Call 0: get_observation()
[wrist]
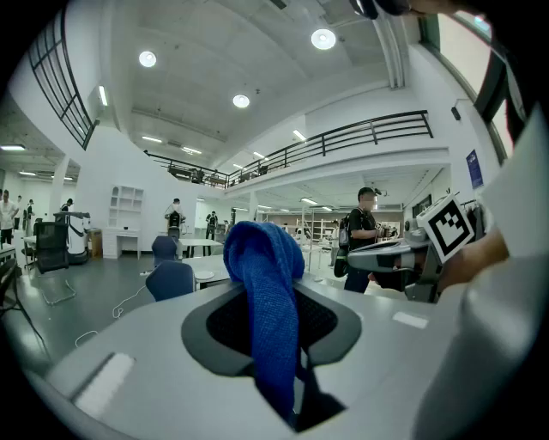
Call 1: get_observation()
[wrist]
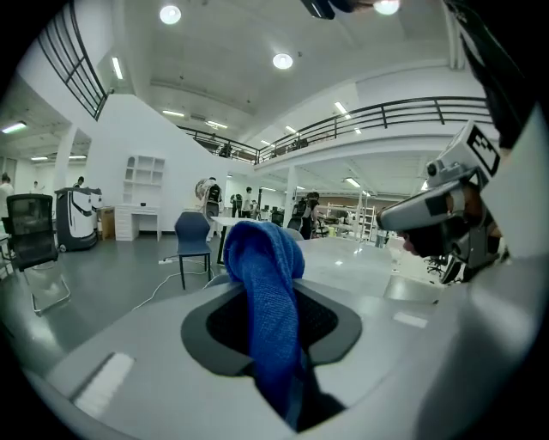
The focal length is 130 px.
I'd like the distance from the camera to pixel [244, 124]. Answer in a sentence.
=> Seen from the camera, pixel [244, 124] lies at a depth of 6.09 meters.
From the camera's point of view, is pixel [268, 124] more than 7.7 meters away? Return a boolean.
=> False
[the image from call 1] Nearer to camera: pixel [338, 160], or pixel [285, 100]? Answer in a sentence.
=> Out of pixel [338, 160] and pixel [285, 100], closest to the camera is pixel [338, 160].
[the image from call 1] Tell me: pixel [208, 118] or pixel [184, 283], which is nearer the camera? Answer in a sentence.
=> Of pixel [208, 118] and pixel [184, 283], the shallower in depth is pixel [184, 283].
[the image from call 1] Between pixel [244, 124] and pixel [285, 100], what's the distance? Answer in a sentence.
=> The vector from pixel [244, 124] to pixel [285, 100] has a length of 3.15 meters.
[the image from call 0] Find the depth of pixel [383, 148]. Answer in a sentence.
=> The distance from the camera to pixel [383, 148] is 1.81 meters.
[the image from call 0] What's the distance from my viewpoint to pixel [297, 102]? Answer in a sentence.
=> Along the camera's viewing axis, pixel [297, 102] is 3.26 meters out.
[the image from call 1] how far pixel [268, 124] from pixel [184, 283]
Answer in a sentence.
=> Between pixel [268, 124] and pixel [184, 283], the distance is 6.11 meters.
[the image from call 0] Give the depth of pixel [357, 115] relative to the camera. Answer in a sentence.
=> By my estimate, pixel [357, 115] is 2.34 meters from the camera.
